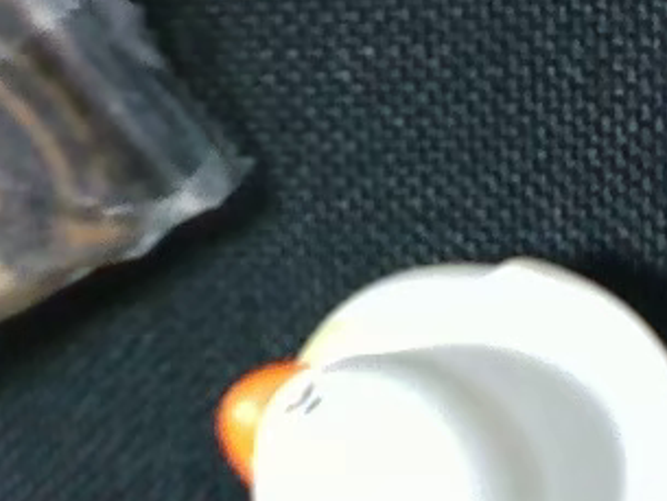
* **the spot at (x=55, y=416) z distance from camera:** 162mm.
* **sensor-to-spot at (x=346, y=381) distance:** 118mm.
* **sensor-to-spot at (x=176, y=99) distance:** 143mm.
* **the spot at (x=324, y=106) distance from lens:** 148mm.
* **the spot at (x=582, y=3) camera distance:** 140mm.
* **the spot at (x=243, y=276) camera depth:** 154mm.
